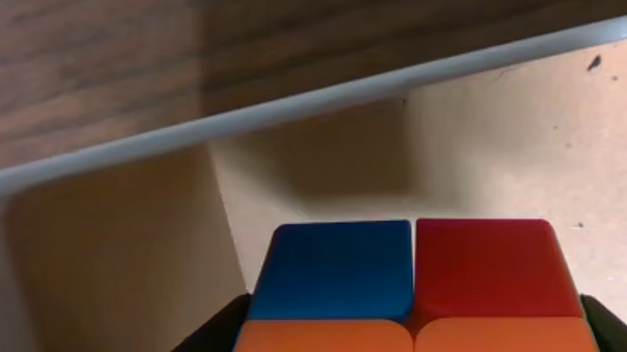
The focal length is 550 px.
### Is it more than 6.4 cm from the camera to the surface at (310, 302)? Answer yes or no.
yes

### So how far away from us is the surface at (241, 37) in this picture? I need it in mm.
167 mm from the camera.

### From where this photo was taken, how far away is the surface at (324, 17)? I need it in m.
Looks like 0.163 m.

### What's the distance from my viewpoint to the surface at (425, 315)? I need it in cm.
Around 7.7 cm.

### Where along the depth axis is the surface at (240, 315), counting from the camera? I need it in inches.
The depth is 3.4 in.

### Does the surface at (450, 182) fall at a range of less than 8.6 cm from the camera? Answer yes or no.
no

